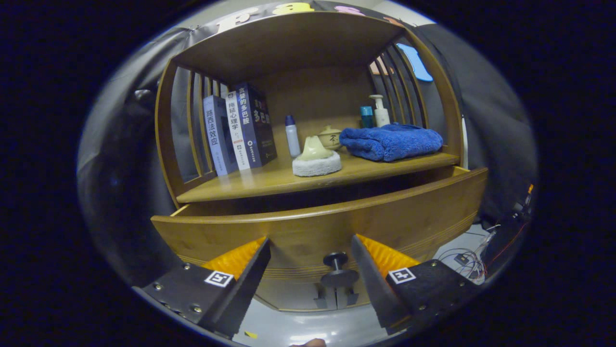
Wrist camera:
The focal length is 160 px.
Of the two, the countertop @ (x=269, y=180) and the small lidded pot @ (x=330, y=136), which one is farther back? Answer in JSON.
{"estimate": "small lidded pot"}
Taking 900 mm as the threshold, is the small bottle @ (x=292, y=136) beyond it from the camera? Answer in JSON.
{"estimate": false}
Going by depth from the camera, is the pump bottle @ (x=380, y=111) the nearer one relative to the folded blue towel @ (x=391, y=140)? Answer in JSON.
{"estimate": false}
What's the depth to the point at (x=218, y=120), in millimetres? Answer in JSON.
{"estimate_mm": 330}
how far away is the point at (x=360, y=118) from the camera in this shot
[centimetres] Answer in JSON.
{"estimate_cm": 50.0}
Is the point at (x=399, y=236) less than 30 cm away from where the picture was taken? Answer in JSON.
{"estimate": true}
